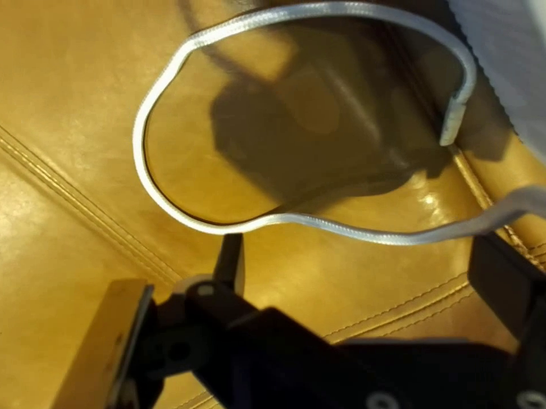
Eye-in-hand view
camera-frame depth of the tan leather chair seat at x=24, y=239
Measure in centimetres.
28.7 centimetres.
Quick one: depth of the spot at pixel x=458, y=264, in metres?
0.253 metres.
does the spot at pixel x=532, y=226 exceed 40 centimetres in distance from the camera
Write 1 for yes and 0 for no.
0
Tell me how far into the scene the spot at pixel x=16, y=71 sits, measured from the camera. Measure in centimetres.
23.0 centimetres.
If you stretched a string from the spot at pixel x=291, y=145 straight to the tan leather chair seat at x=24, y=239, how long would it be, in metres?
0.194 metres.
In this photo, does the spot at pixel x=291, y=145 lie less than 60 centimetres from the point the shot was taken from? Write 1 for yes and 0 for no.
1
